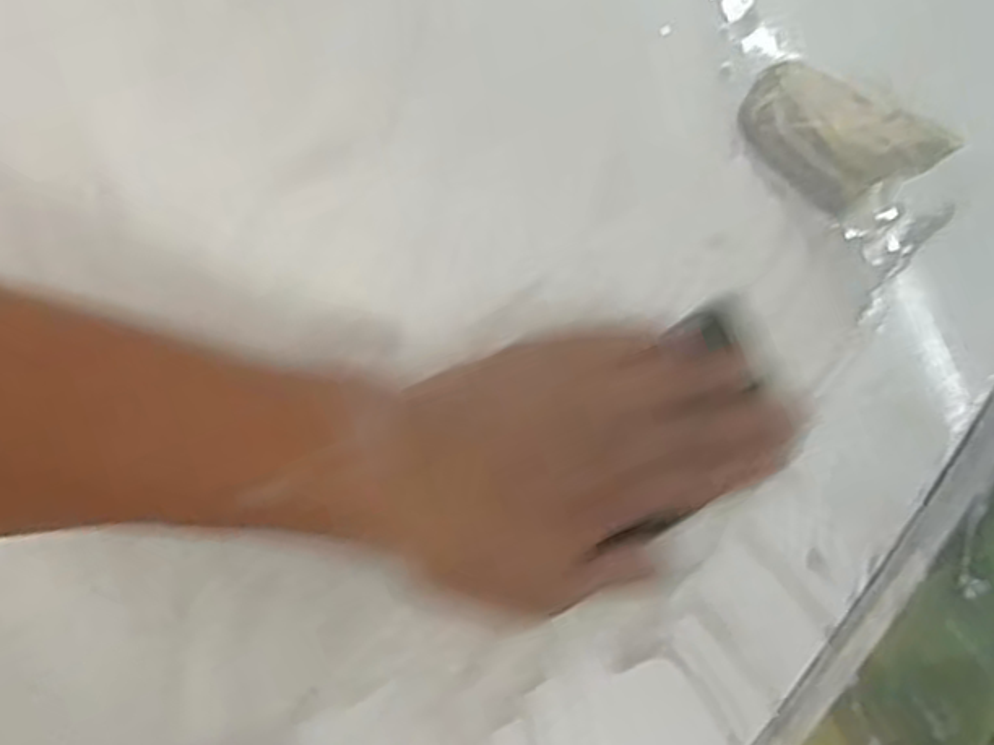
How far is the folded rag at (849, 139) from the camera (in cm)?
45.2
